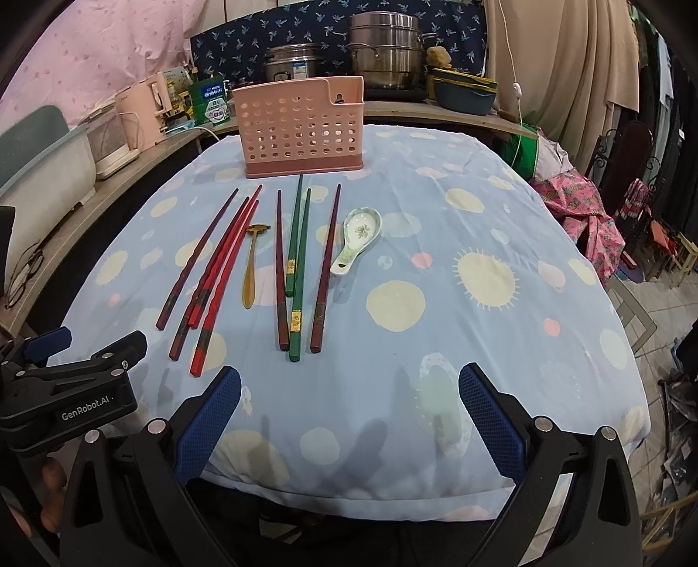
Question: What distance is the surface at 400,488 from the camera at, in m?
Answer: Approximately 0.124 metres.

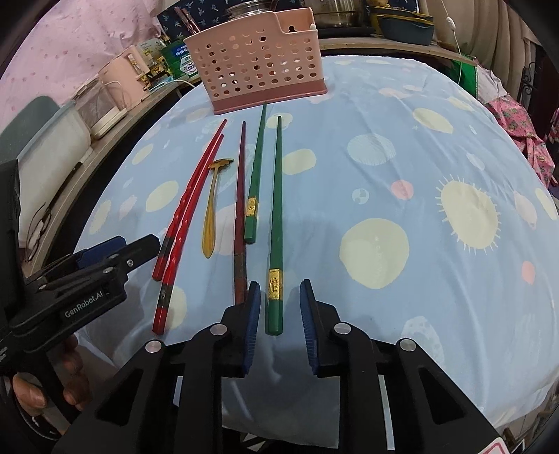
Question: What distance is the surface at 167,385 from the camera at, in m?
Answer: Approximately 0.054 metres.

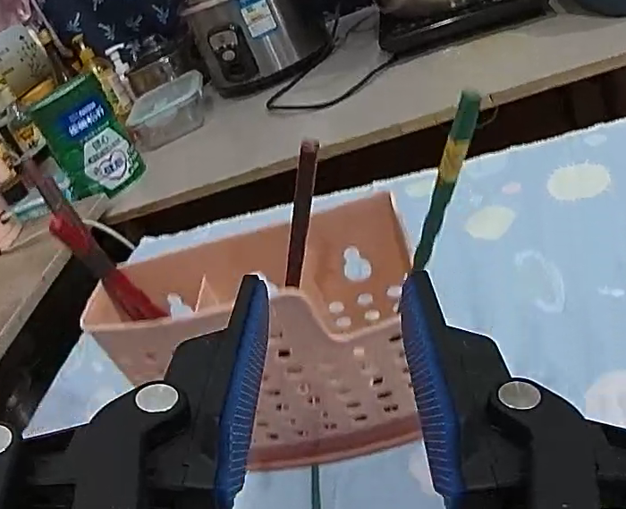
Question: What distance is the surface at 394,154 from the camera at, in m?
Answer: Approximately 0.694 metres.

